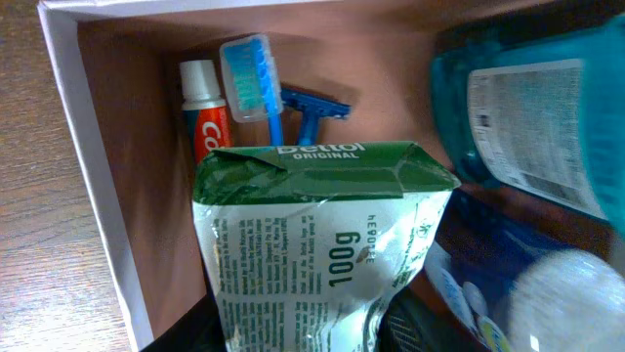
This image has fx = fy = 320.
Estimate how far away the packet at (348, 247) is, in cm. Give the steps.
True size ≈ 4.7 cm
Edges: (201, 251), (430, 245)
Apparent size = sqrt((430 - 201)^2 + (251 - 245)^2) = 229 px
Distance = focal length * true size / apparent size = 320 * 4.7 / 229 = 6.6 cm
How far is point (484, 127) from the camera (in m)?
0.145
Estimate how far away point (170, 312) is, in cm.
13.2
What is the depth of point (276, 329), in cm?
6.9
